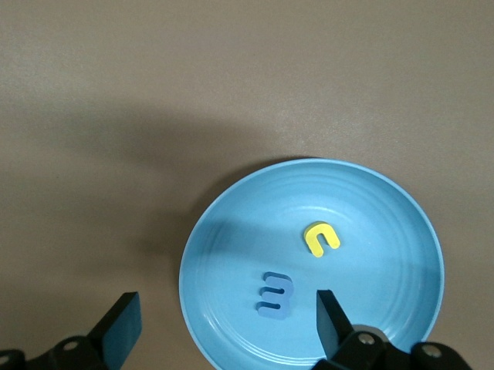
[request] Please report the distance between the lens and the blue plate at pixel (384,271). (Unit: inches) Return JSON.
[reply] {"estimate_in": 9.3}
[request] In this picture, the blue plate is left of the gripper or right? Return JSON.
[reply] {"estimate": "right"}
